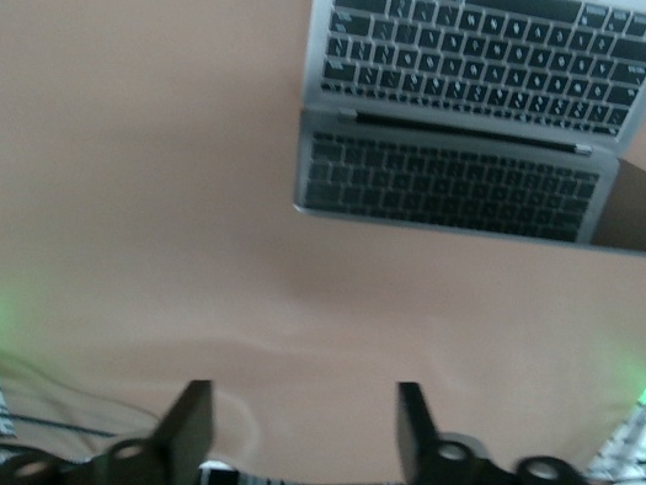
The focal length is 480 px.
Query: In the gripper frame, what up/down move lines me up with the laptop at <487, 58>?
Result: 177 mm up
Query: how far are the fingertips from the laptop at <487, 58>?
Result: 329 mm
